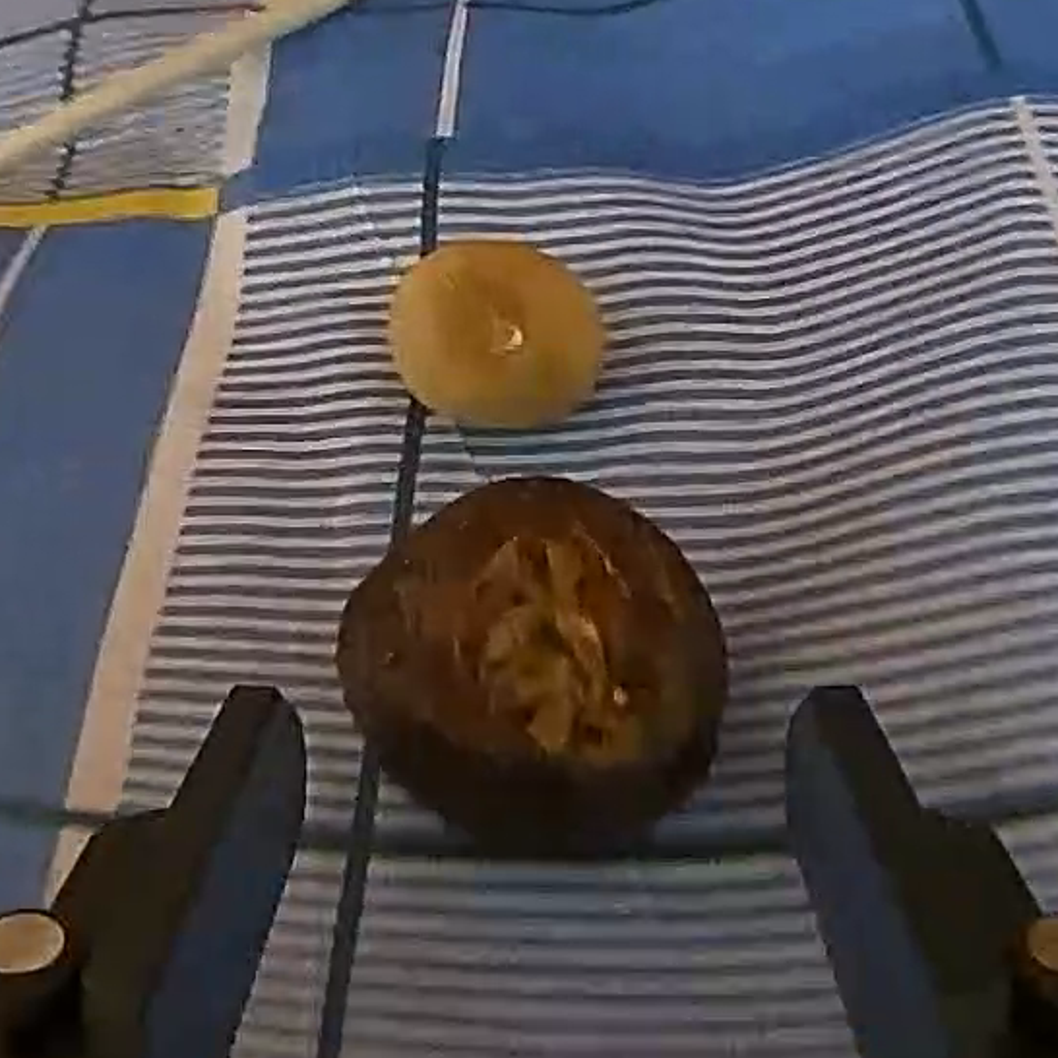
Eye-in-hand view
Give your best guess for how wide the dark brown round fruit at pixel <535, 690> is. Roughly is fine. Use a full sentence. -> Edge to edge, the dark brown round fruit at pixel <535, 690> spans 4cm.
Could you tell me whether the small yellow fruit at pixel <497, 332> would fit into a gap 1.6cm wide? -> Nope
